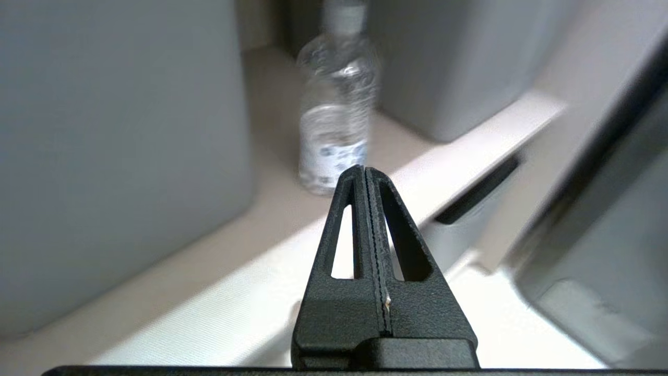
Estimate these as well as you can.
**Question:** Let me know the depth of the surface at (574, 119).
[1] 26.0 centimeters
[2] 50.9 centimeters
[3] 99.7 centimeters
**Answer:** [2] 50.9 centimeters

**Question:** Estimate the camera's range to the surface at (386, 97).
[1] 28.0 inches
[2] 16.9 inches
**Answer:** [2] 16.9 inches

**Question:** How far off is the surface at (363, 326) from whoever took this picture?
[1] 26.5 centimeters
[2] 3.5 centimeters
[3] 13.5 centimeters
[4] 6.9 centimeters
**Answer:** [4] 6.9 centimeters

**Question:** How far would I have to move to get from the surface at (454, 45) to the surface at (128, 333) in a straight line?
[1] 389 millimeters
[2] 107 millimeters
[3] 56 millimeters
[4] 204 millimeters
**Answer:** [1] 389 millimeters

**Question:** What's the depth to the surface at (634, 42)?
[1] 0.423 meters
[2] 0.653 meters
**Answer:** [1] 0.423 meters

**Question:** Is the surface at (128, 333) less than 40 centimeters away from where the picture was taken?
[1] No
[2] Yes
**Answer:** [2] Yes

